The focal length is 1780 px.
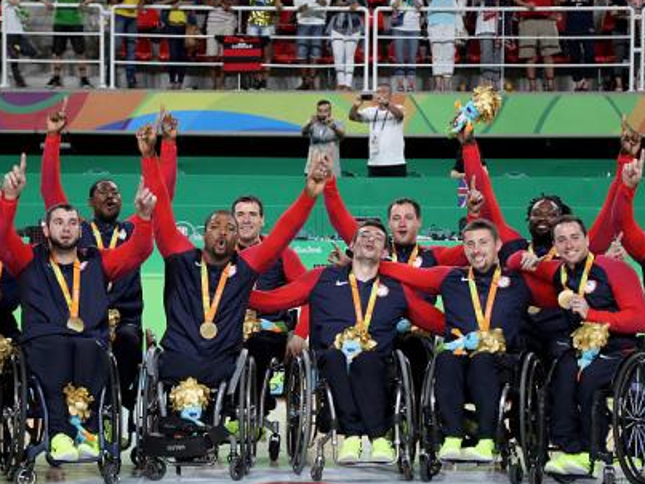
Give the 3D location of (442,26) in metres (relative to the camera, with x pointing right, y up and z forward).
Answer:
(1.15, 2.06, 17.03)

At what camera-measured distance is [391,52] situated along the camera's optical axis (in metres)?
17.8

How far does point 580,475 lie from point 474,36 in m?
9.17

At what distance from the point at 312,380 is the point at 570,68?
9983 millimetres

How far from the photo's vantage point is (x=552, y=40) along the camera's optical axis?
688 inches

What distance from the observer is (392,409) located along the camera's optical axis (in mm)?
8796

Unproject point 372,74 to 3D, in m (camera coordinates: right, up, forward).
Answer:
(0.49, 1.66, 17.72)

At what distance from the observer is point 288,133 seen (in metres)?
17.2

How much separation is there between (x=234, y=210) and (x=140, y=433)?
168 centimetres

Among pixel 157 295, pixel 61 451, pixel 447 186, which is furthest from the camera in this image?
pixel 447 186

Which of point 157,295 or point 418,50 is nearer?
point 157,295

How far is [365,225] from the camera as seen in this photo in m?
9.11

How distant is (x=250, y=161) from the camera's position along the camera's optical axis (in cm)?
1744

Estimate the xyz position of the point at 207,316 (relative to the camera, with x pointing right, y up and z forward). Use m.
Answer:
(-0.57, -0.37, 8.85)

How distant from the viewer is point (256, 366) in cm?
963

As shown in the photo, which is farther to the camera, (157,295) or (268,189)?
(268,189)

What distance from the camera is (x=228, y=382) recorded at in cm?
871

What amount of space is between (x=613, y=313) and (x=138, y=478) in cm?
249

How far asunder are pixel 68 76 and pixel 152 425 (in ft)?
32.5

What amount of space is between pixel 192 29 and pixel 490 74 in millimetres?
2986

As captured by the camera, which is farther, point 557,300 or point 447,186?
point 447,186

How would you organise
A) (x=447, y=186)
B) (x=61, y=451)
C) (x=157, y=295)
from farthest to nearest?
(x=447, y=186) → (x=157, y=295) → (x=61, y=451)

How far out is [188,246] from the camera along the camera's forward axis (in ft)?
29.9
